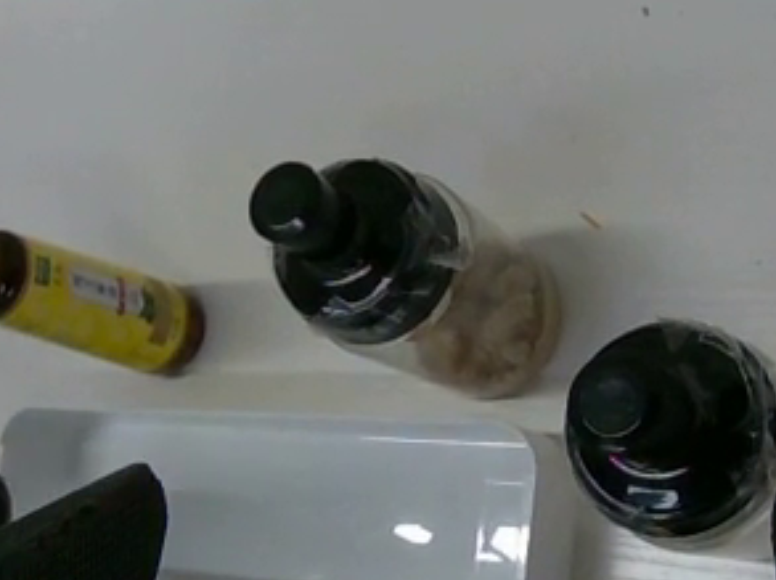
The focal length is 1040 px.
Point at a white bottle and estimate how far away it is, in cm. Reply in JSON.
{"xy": [674, 427], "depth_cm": 24.6}
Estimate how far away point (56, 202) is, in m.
0.550
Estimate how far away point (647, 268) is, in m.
0.399
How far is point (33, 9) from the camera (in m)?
0.593
